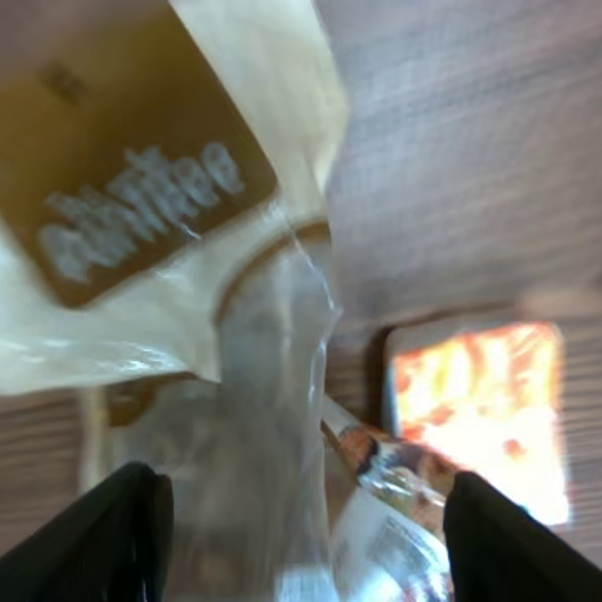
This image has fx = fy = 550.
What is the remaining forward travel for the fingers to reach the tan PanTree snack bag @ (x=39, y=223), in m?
roughly 0.087 metres
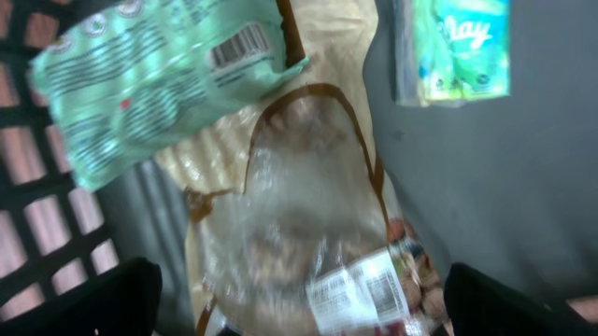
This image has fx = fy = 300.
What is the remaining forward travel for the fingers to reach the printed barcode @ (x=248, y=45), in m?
roughly 0.064 metres
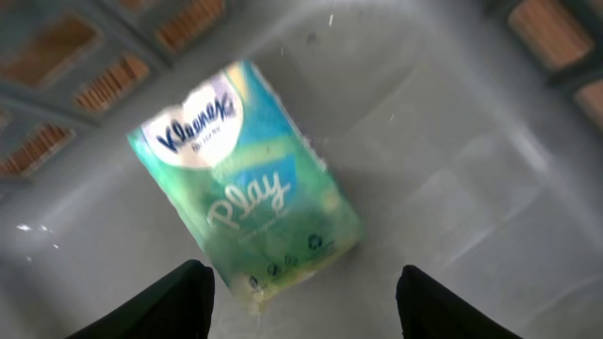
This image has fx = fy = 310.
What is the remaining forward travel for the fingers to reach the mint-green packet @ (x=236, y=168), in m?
roughly 0.019 metres
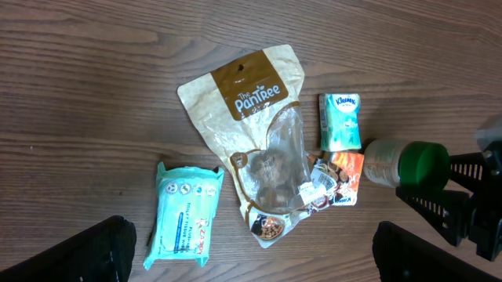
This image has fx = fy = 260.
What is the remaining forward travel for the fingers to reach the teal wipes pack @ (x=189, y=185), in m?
roughly 0.170 metres
